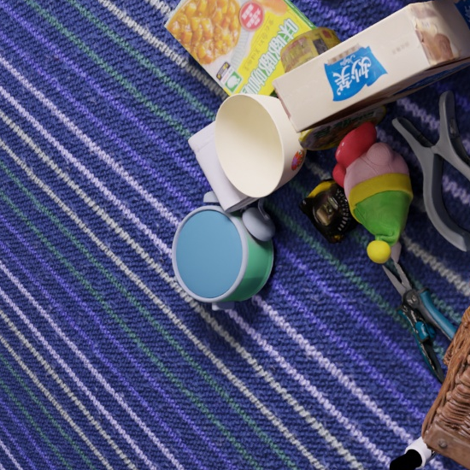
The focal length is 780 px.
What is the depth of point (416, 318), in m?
0.856
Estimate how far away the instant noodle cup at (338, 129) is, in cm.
85.2
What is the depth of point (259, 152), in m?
0.863
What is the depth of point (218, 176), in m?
0.948
